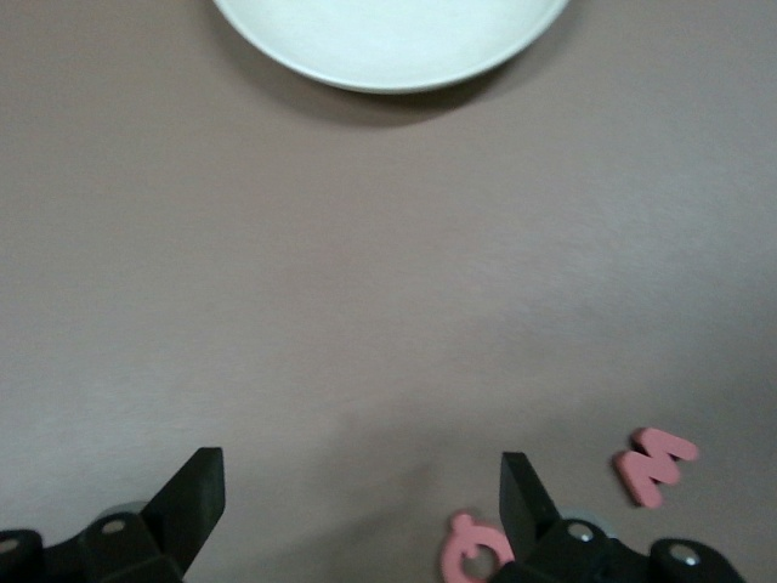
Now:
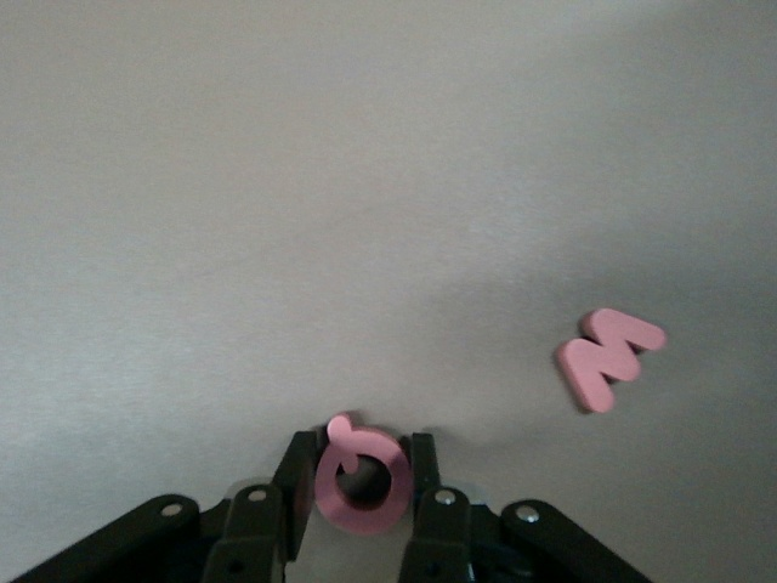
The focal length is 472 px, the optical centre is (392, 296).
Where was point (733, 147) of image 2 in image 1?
[741, 300]
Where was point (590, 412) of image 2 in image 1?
[643, 506]
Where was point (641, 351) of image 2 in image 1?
[679, 461]
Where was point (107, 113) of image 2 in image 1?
[274, 279]
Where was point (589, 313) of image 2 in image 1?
[637, 431]
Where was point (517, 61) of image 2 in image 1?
[576, 237]
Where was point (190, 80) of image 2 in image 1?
[334, 254]
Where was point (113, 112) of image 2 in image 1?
[278, 278]
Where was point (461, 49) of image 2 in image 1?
[534, 228]
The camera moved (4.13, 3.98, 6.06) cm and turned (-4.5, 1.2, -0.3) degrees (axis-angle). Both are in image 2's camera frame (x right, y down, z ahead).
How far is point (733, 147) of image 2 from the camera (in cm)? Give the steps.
Same point in image 1: (741, 300)
Lens distortion: small
Without the rotation = (741, 300) rotated by (4.5, -1.2, 0.3) degrees = (727, 265)
Shift in y = 265 - 147 = 118 px
Pixels from centre = 265 - 296 = -31 px
Depth = (focal length * move down - pixels from centre * move ahead) / shift = (472 * 3.98 - (-31) * 6.06) / 118 = (1878.56 - (-187.86)) / 118 = 2066.42 / 118 = 17.5 cm
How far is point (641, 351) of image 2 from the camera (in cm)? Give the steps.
Same point in image 1: (679, 461)
Lens distortion: small
Without the rotation = (679, 461) rotated by (4.5, -1.2, 0.3) degrees = (658, 420)
Shift in y = 420 - 351 = 69 px
Pixels from centre = 420 - 296 = 124 px
Depth = (focal length * move down - pixels from centre * move ahead) / shift = (472 * 3.98 - 124 * 6.06) / 69 = (1878.56 - 751.44) / 69 = 1127.12 / 69 = 16.3 cm
